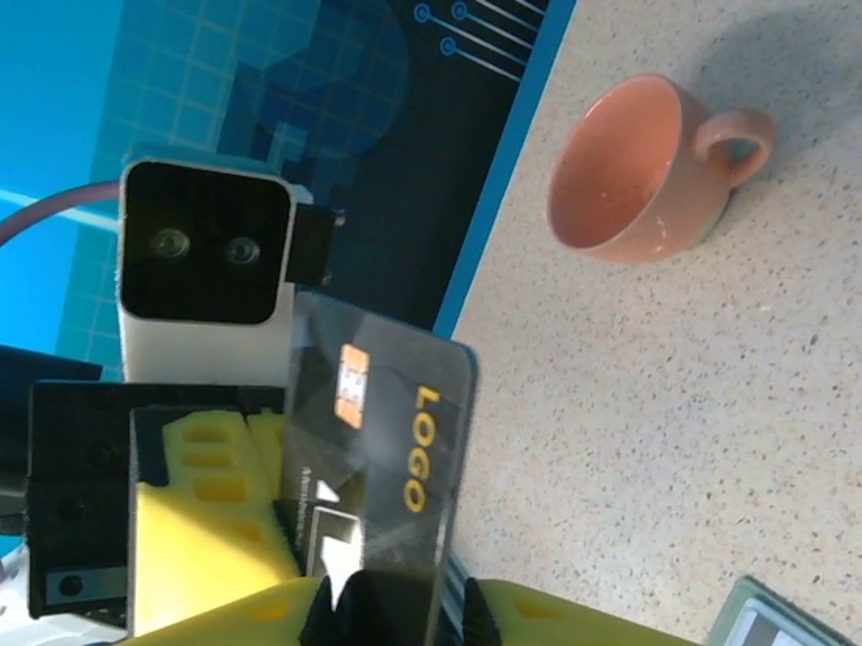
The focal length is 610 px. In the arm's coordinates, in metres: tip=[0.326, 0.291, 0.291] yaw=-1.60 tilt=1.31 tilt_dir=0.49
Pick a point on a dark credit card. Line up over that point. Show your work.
Dark credit card: pixel (378, 445)
Where the gripper would land: right of the image
Offset right in the image: about 0.020 m (measured parallel to the ground, though from here the point appears left of the landing spot)
Offset up in the image: about 0.017 m
Image right, in the arm's axes = (cos(yaw), sin(yaw)) = (cos(-1.60), sin(-1.60)) = (-0.029, -1.000)
Image up, in the arm's axes = (-sin(yaw), cos(yaw)) = (1.000, -0.029)
Move = offset right * image right + offset up * image up = 0.020 * (-0.029, -1.000) + 0.017 * (1.000, -0.029) = (0.016, -0.020) m
Target = tip + move = (0.326, 0.291) + (0.016, -0.020) = (0.342, 0.271) m
Distance to move = sqrt(0.016^2 + (-0.020)^2) = 0.026 m
Lined up before the move (within 0.02 m)? 0.026 >= 0.02, so no
